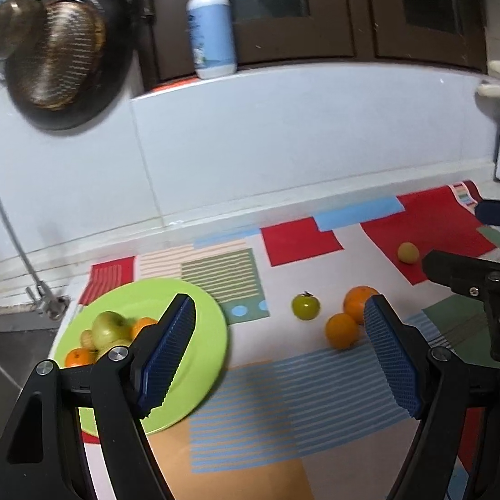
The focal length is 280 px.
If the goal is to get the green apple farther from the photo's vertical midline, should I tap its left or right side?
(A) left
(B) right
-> (B) right
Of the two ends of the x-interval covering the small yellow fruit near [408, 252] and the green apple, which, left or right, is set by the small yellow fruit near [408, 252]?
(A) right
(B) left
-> (A) right
